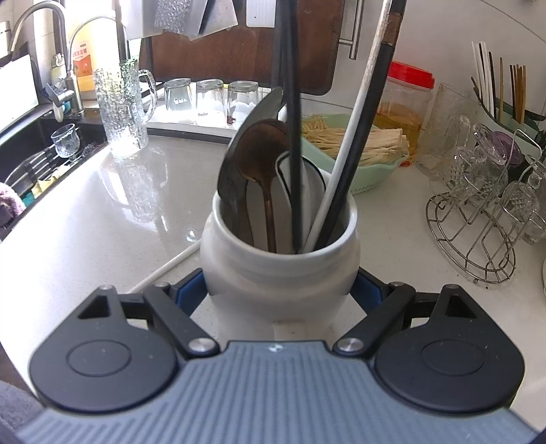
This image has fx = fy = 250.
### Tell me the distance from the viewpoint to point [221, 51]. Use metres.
About 0.369 metres

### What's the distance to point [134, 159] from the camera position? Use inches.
About 14.9 inches

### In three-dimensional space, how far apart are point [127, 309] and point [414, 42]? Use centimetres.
About 51.2 centimetres

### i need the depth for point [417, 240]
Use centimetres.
About 27.6 centimetres

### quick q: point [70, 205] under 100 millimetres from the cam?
No

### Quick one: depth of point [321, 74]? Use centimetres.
About 35.6 centimetres

